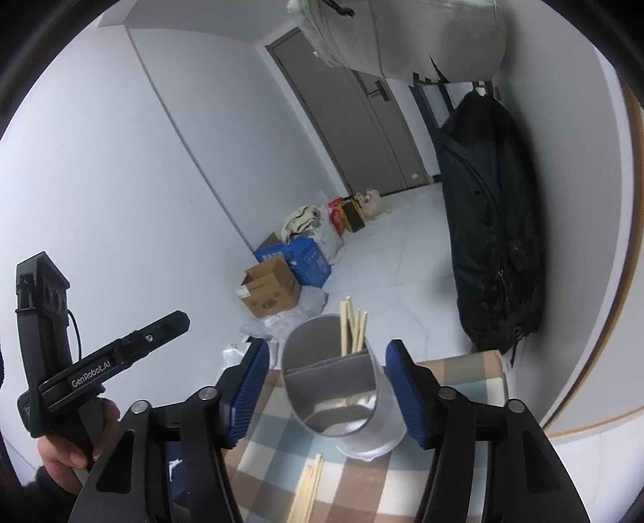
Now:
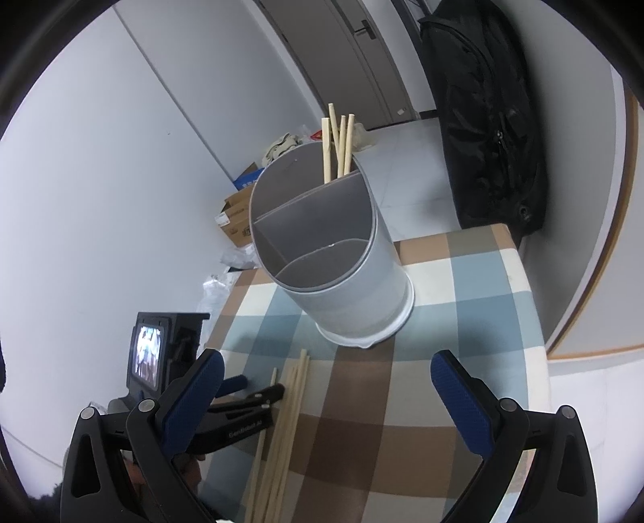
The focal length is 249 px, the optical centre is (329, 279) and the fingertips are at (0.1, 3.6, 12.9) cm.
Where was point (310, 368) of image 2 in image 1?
[323, 467]
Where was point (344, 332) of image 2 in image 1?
[353, 450]
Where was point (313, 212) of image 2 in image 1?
[332, 374]
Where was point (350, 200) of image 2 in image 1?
[360, 370]
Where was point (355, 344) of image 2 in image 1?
[360, 457]
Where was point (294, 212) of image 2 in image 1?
[317, 373]
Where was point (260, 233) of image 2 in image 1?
[290, 383]
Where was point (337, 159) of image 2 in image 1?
[352, 335]
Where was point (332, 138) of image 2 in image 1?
[349, 322]
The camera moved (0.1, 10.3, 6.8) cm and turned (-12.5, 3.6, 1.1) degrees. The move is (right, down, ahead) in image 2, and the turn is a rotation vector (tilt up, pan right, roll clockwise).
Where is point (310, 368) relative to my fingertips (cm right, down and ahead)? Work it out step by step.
In image 1: (323, 467)
Lens distortion: too large to triangulate
Estimated depth ≈ 25.3 cm
Right of the camera ≈ -2.0 cm
Down from the camera ≈ 9.5 cm
Offset = (right, down, depth) − fingertips = (-2.0, 9.5, 25.3) − (0.1, 3.6, 12.9) = (-2.1, 5.9, 12.4) cm
Between the fingers? no
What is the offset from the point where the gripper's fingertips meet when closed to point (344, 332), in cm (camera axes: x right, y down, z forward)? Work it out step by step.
In image 1: (353, 450)
Lens distortion: too large to triangulate
Estimated depth ≈ 22.7 cm
Right of the camera = (x − centre x) × depth / focal length = (344 − 329) × 22.7 / 249 = 1.4 cm
Down from the camera = (y − centre y) × depth / focal length = (332 − 279) × 22.7 / 249 = 4.8 cm
Offset = (right, down, depth) − fingertips = (1.4, 4.8, 22.7) − (0.1, 3.6, 12.9) = (1.3, 1.2, 9.8) cm
Between the fingers? no
